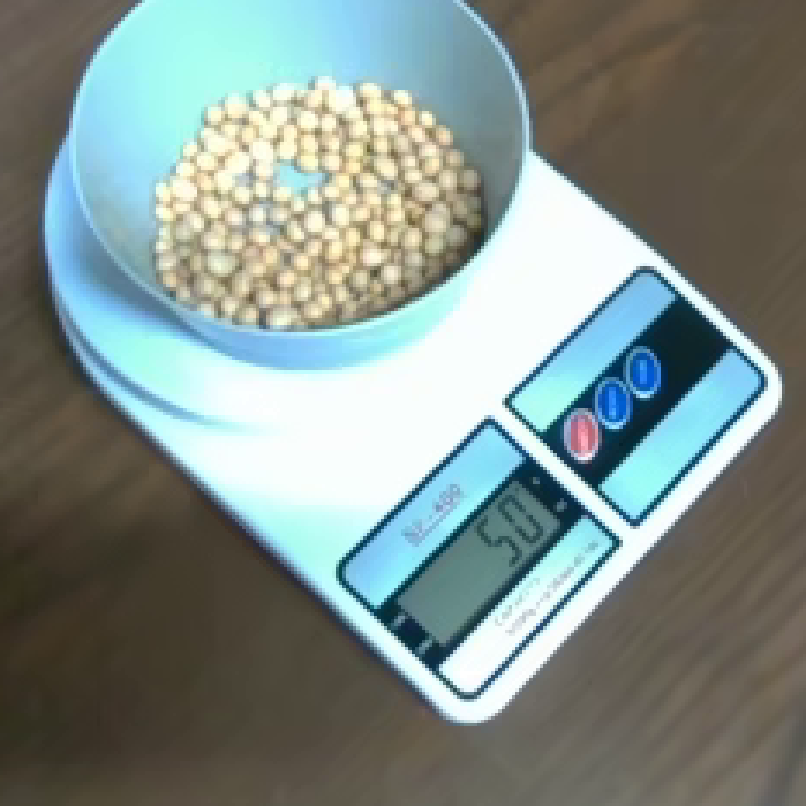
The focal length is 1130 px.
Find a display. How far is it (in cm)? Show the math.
Pixel: (492, 551)
Opposite edges: (419, 621), (539, 502)
Size in the image = √((539 − 419)² + (621 − 502)²) = 169 px
Physical size ≈ 5.1 cm
Distance = focal length × physical size / size in the image = 1130 × 5.1 / 169 = 34.1 cm
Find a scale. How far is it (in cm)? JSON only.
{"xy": [461, 475], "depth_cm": 33.8}
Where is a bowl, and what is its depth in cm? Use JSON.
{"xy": [268, 19], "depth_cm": 32.5}
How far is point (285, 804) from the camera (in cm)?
32.8
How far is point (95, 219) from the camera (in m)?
0.281
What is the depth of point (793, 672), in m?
0.348
